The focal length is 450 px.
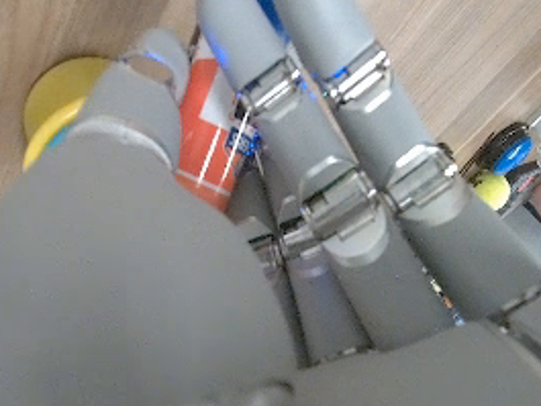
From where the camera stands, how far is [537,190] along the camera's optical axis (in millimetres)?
1111

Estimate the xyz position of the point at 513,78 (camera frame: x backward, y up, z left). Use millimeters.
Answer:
(-648, 148, -316)

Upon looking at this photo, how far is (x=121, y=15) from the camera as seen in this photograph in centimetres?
23.6

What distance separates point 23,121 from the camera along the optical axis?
23.6 centimetres

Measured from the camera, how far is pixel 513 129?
76.9 centimetres

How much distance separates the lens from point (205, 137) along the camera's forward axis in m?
0.13

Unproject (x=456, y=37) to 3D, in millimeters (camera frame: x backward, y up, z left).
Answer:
(-415, 128, -155)

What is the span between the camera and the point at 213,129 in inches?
5.05

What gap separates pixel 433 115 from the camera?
1.611 feet

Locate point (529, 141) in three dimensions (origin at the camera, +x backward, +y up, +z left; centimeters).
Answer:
(-77.3, 8.5, -40.5)

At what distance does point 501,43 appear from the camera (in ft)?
1.52

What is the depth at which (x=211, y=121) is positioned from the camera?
0.13m
